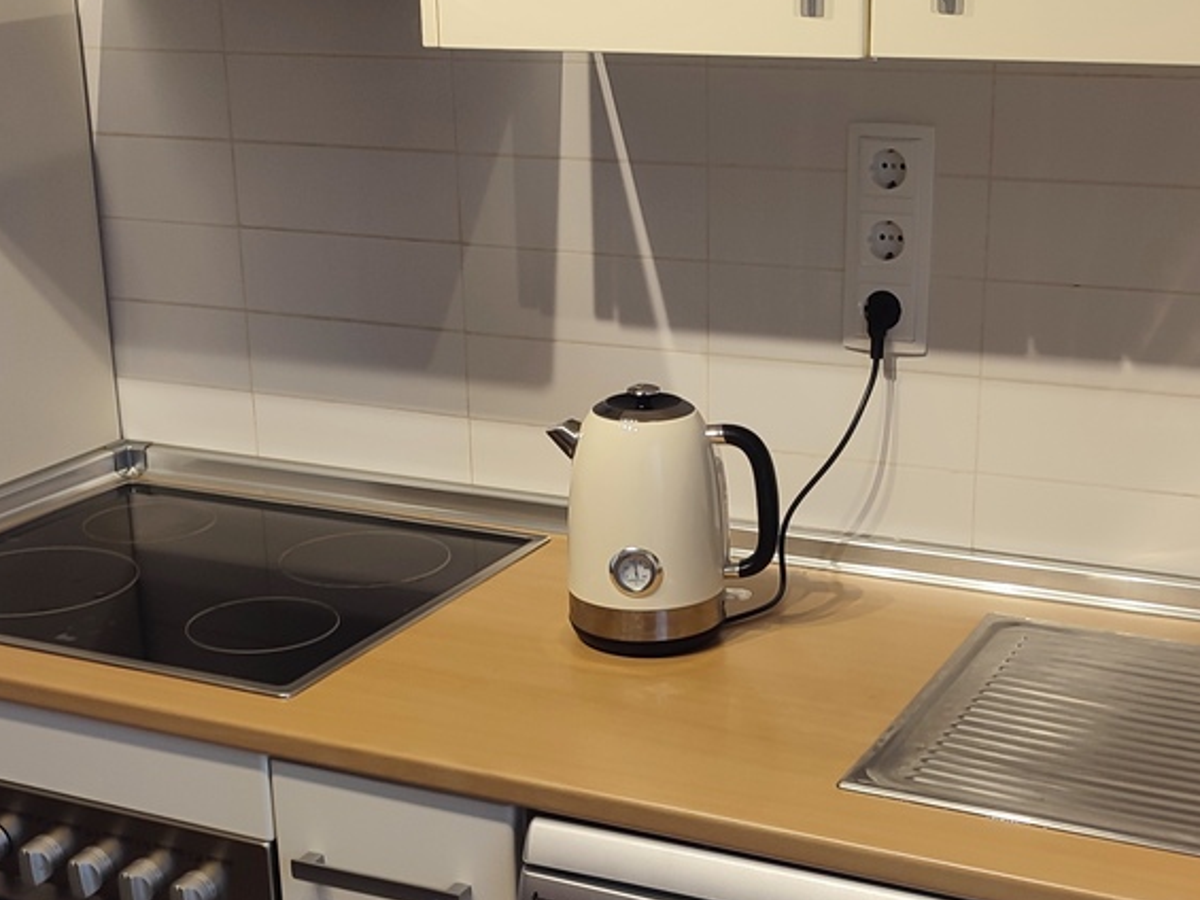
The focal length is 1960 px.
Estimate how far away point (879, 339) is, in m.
1.90
